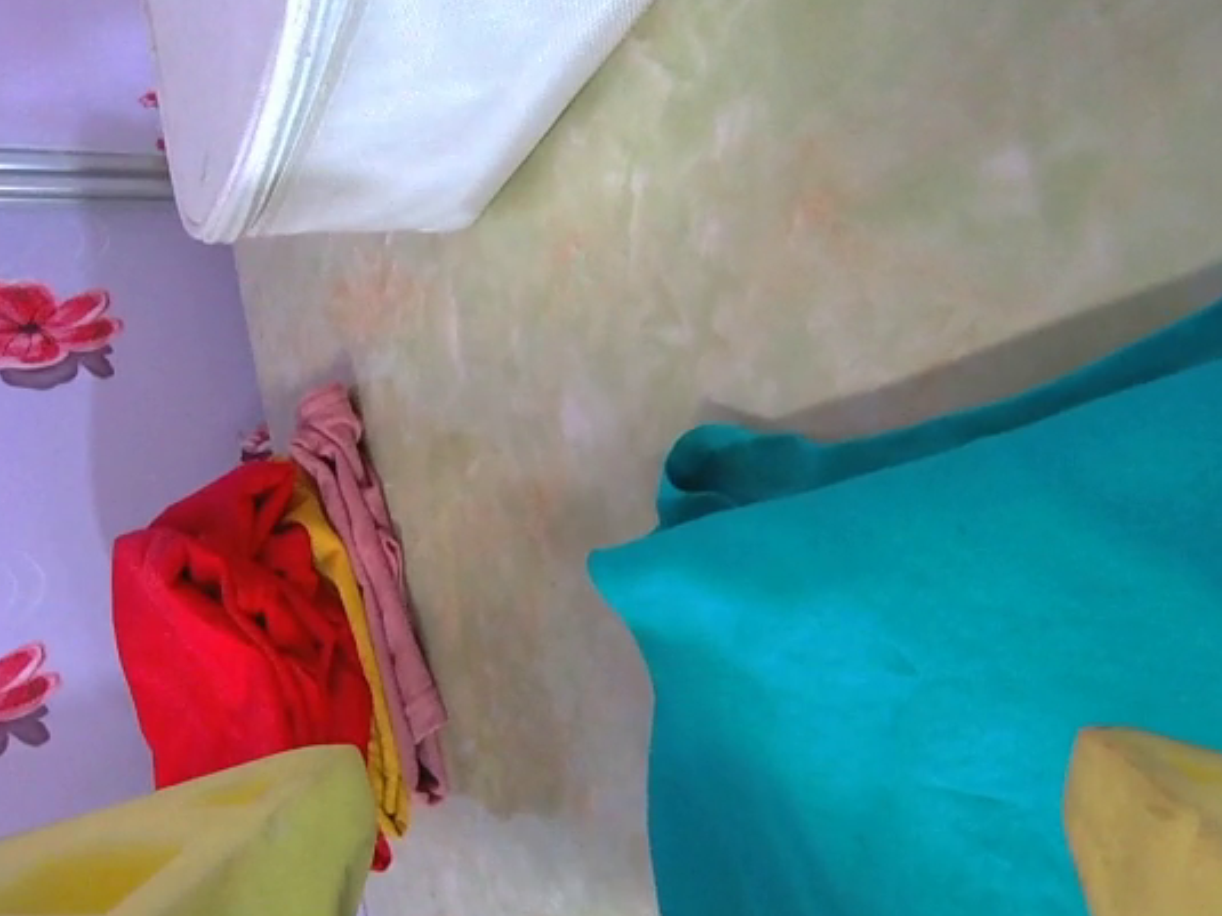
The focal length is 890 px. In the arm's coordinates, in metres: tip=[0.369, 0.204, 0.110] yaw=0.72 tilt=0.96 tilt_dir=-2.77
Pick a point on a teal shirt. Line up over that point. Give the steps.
Teal shirt: at (1038, 613)
Spot straight below the gripper: (1129, 604)
Error right in the image ≈ -0.015 m
Error up in the image ≈ -0.005 m
Image right, in the arm's axes = (cos(yaw), sin(yaw)) = (cos(0.72), sin(0.72)) = (0.752, 0.659)
Image up, in the arm's axes = (-sin(yaw), cos(yaw)) = (-0.659, 0.752)
Move = error right × image right + error up × image up = -0.015 × (0.752, 0.659) + (-0.005) × (-0.659, 0.752) = (-0.008, -0.014) m
New position = tip + move = (0.369, 0.204) + (-0.008, -0.014) = (0.361, 0.190) m
Length of the move = √((-0.008)² + (-0.014)²) = 0.016 m
Already lined up (within 0.02 m)? 0.016 < 0.02, so yes
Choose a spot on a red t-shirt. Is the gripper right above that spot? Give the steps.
Red t-shirt: at (218, 638)
Spot straight below the gripper: (1129, 604)
Error right in the image ≈ -0.394 m
Error up in the image ≈ -0.104 m
Image right, in the arm's axes = (cos(yaw), sin(yaw)) = (cos(0.72), sin(0.72)) = (0.752, 0.659)
Image up, in the arm's axes = (-sin(yaw), cos(yaw)) = (-0.659, 0.752)
Move = error right × image right + error up × image up = -0.394 × (0.752, 0.659) + (-0.104) × (-0.659, 0.752) = (-0.228, -0.338) m
New position = tip + move = (0.369, 0.204) + (-0.228, -0.338) = (0.141, -0.134) m
Length of the move = √((-0.228)² + (-0.338)²) = 0.408 m
Lined up (within 0.02 m)? 0.408 ≥ 0.02, so no
